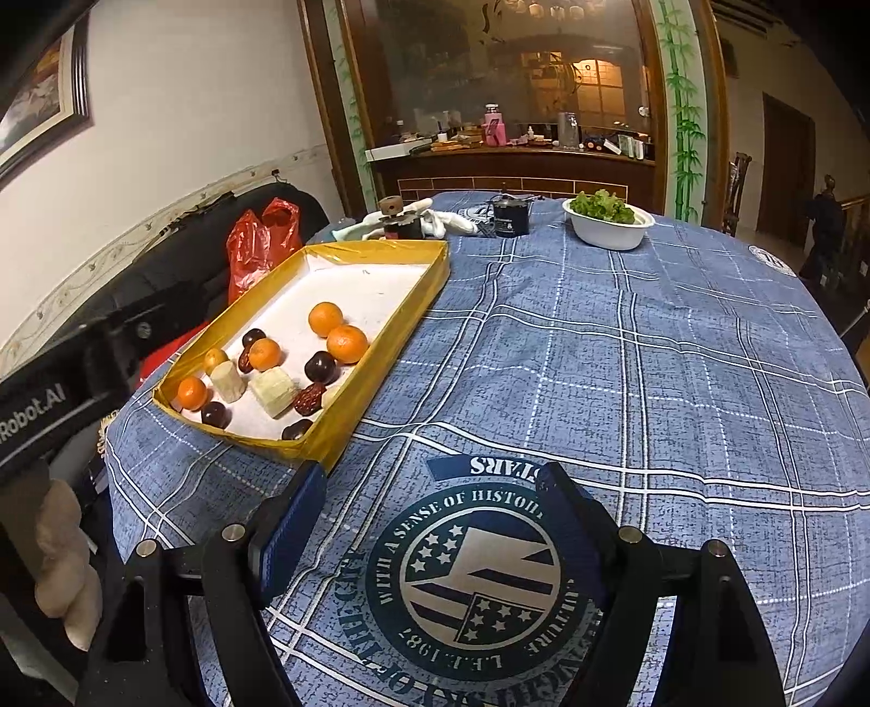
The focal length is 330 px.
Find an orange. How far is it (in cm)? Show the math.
Location: (346, 342)
Edge pixels: (335, 357), (358, 329)
Apparent span = √((358 − 335)² + (357 − 329)²) = 36 px
True span ≈ 3.2 cm
Depth = focal length × true span ÷ apparent span = 330 × 3.2 ÷ 36 = 29.3 cm
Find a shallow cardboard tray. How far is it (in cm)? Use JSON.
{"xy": [385, 285], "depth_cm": 40.5}
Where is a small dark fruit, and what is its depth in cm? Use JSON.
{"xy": [321, 369], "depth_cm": 27.3}
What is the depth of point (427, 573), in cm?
15.5
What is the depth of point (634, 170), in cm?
84.1
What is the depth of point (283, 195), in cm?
122.4
